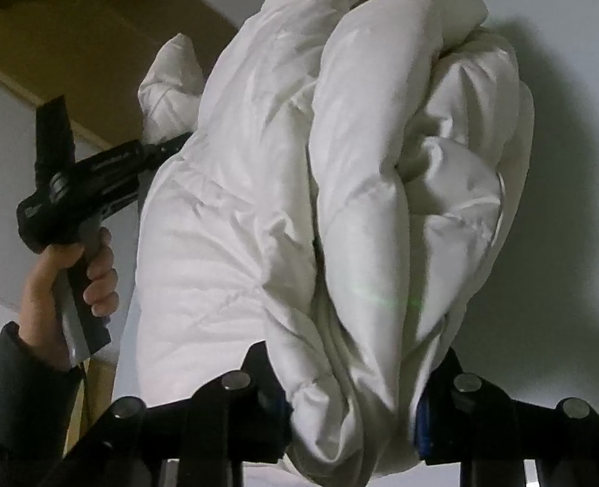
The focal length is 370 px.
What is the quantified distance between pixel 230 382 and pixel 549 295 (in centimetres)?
15.2

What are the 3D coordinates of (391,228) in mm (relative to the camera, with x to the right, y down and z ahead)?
(25, -4, 96)

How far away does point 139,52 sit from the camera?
1.190 metres

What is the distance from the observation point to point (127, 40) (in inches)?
45.61

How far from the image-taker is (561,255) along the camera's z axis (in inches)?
5.94

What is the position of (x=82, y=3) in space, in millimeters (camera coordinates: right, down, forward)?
(-909, -913, 1030)

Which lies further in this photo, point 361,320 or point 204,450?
point 361,320

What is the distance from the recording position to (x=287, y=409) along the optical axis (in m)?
0.090

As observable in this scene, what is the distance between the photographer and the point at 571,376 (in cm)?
12.5

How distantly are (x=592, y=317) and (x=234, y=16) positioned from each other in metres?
2.061

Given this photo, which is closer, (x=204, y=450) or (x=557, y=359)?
(x=204, y=450)

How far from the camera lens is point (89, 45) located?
3.367 feet

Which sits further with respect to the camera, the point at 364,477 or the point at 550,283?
the point at 550,283

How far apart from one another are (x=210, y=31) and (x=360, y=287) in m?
1.825

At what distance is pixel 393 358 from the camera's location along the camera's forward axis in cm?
9.3

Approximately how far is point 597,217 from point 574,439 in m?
0.137

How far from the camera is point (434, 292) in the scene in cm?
9.8
